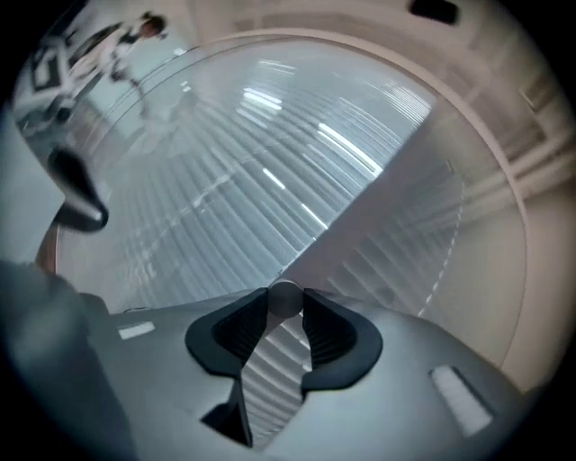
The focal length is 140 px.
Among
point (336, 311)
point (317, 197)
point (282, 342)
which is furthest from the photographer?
point (317, 197)

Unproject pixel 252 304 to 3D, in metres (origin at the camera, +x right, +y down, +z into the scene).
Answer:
(-0.023, 0.048, 0.077)

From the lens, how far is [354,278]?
125mm

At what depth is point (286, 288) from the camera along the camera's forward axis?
0.336 ft

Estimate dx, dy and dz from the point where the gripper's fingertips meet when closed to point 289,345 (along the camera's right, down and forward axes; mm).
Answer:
(8, 63, 4)

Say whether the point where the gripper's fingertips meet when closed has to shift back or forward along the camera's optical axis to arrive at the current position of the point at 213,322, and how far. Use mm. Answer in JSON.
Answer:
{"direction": "back", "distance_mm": 56}

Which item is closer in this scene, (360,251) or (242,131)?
(360,251)

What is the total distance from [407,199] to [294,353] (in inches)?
8.85

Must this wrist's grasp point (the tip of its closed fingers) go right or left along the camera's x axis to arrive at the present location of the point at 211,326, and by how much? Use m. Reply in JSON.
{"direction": "left", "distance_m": 0.028}

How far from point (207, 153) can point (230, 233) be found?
0.134 m

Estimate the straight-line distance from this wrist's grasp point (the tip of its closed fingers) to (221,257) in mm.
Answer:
76

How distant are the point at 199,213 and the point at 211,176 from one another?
54 mm

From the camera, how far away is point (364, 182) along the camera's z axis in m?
0.153

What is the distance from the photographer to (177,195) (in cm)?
15.7

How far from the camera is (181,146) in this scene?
0.179 meters

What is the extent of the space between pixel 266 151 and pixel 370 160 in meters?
0.144

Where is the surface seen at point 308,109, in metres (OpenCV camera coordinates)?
(0.034, -0.209, 0.193)

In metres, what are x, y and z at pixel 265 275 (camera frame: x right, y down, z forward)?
(-0.023, 0.049, 0.133)

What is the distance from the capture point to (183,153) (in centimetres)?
17.4

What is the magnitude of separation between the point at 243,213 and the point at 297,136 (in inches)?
5.37

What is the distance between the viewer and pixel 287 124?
0.601 ft

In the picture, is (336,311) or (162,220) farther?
(162,220)

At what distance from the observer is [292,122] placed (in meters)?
0.184

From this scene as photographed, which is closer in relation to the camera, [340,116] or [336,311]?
[336,311]

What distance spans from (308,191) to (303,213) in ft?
0.093

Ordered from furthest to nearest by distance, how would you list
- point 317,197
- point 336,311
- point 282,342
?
point 317,197 → point 282,342 → point 336,311

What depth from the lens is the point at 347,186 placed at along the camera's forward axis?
0.154 m
